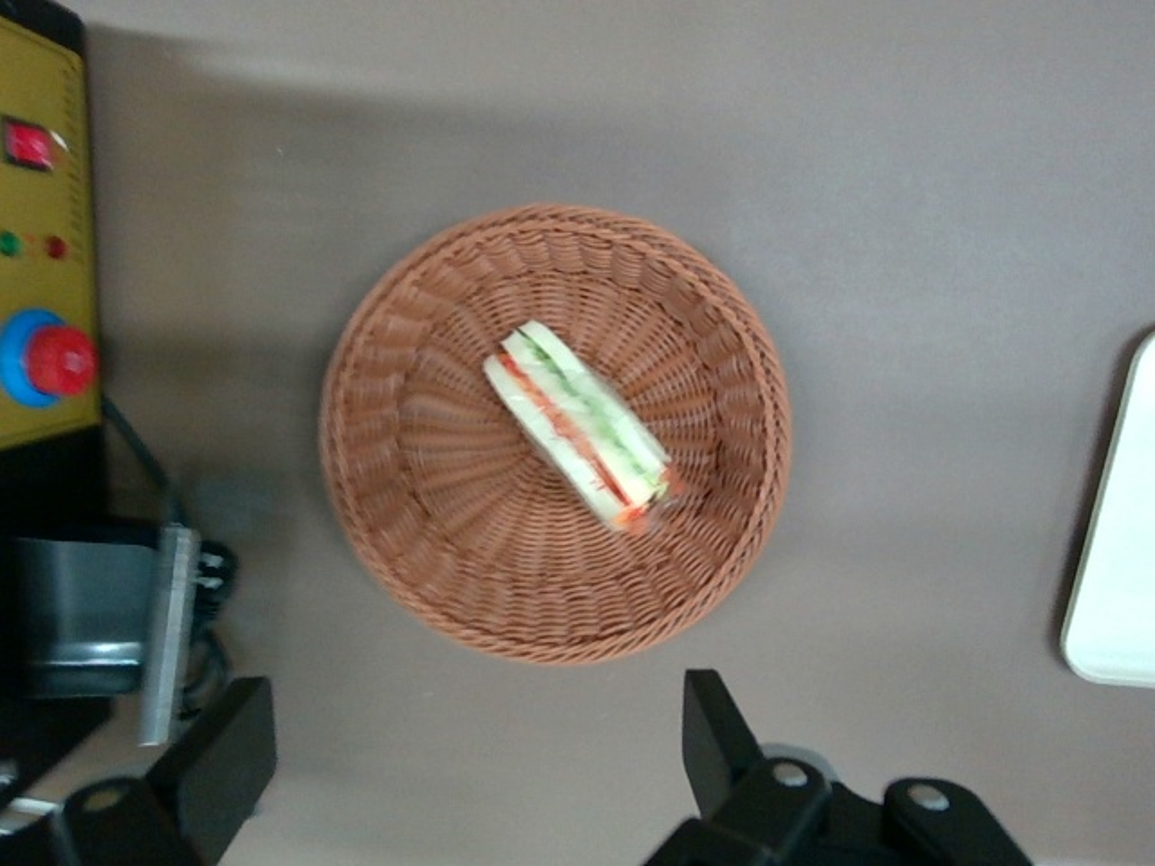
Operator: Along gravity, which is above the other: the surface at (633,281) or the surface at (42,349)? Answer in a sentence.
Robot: It's the surface at (42,349).
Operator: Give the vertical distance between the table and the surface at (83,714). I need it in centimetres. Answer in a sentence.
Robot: Its height is 3.3 cm.
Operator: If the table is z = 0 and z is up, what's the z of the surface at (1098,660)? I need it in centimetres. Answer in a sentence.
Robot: Its height is 0.0 cm.
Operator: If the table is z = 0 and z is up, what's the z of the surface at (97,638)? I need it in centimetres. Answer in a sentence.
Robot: It's 6.5 cm up.
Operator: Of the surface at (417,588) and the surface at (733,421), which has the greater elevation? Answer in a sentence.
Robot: It's the surface at (417,588).
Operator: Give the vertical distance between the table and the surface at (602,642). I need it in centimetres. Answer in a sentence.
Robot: Its height is 5.5 cm.
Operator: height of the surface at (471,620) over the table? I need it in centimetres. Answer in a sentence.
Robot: It's 4.7 cm up.
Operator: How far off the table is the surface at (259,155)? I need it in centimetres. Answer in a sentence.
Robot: Its height is 0.0 cm.
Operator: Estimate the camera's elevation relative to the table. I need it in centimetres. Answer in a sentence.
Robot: The camera is at 48.1 cm.
